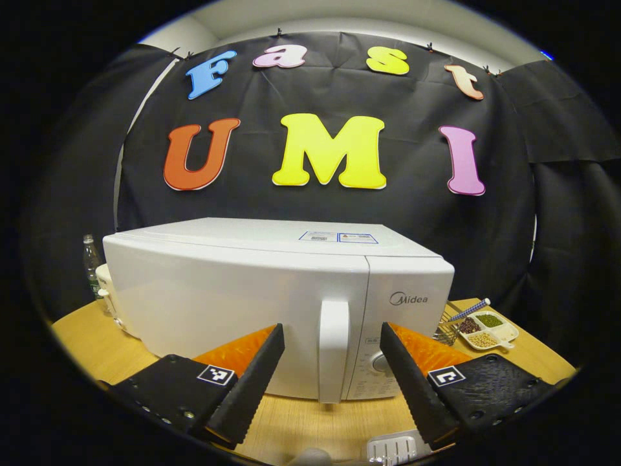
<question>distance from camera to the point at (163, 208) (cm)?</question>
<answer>60 cm.</answer>
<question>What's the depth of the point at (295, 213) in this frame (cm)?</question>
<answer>61 cm.</answer>
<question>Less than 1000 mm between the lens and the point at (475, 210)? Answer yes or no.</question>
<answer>Yes.</answer>
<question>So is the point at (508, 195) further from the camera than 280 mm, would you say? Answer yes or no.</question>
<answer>Yes.</answer>
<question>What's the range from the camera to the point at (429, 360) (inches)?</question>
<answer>3 in.</answer>
